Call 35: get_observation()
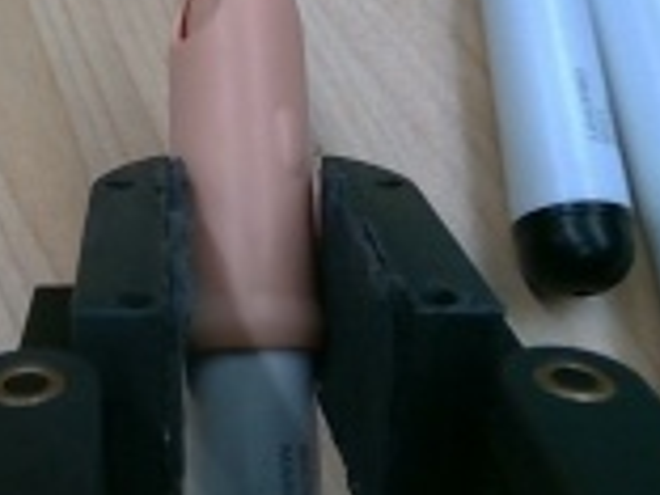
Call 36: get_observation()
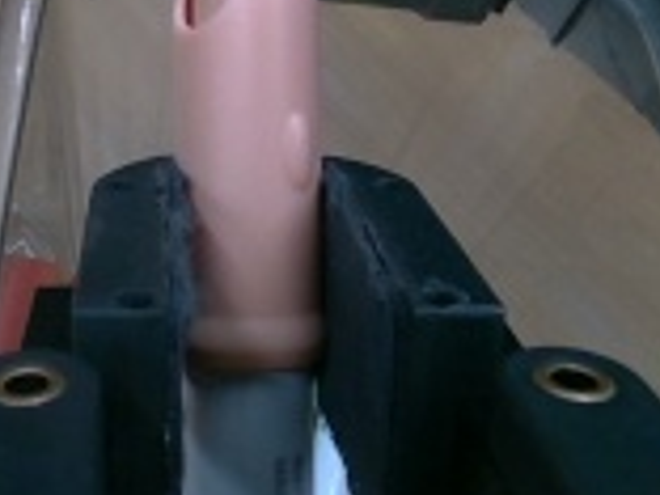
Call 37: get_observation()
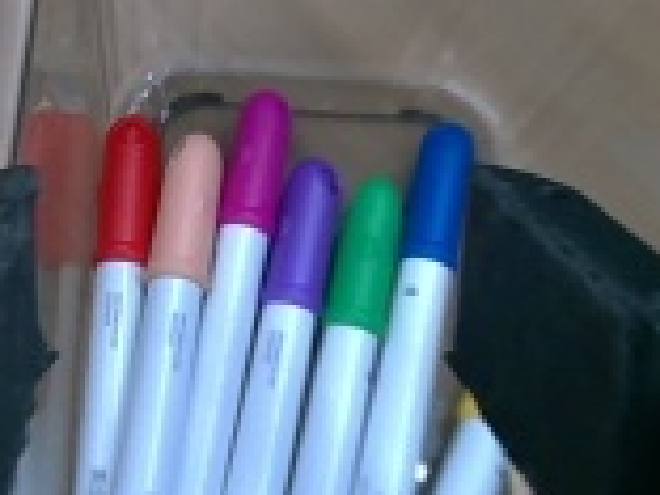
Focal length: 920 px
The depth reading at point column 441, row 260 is 260 millimeters.
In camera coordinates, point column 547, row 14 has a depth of 269 millimeters.
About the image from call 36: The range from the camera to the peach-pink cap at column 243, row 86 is 101 millimeters.
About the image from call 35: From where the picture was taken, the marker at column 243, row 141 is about 100 millimeters away.
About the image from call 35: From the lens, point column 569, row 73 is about 132 millimeters away.
